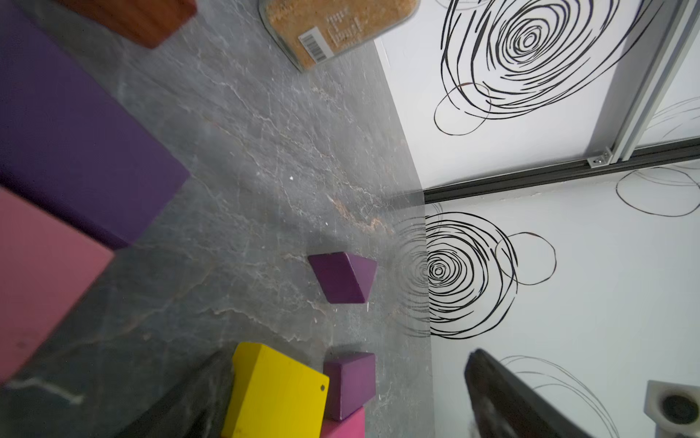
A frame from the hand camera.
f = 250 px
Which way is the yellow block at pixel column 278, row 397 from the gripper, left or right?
left
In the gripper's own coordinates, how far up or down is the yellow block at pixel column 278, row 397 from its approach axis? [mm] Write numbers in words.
down: twenty-two millimetres
